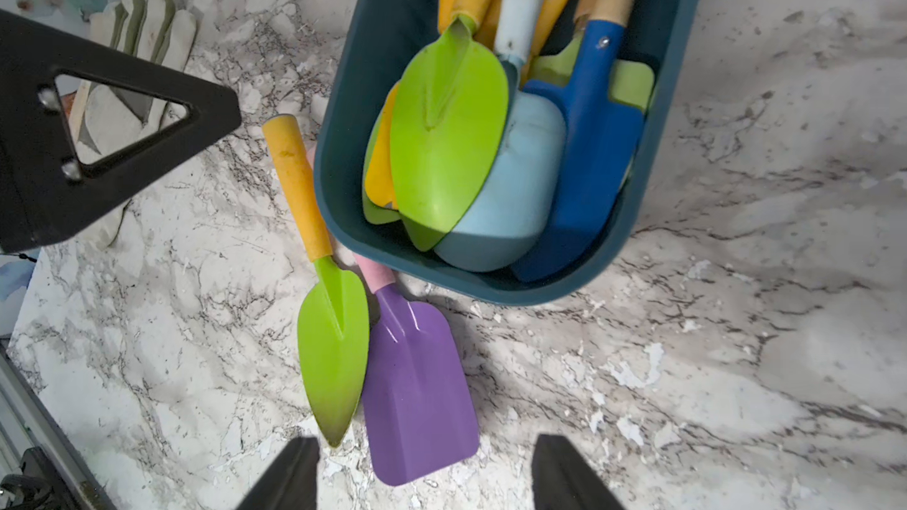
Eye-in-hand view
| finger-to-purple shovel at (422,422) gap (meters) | 0.15 |
